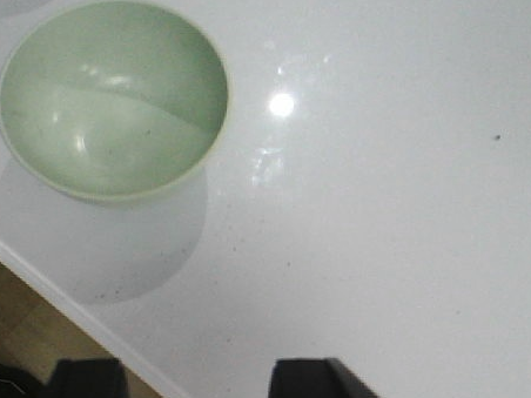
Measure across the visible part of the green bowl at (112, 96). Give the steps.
Actual size ≈ 13.1 cm
Edge pixels: (1, 132), (223, 69)
Size in pixels = sqrt((223 - 1)^2 + (132 - 69)^2) = 231 px
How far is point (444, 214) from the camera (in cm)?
37.2
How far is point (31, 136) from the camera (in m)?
0.350
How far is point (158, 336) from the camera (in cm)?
34.8
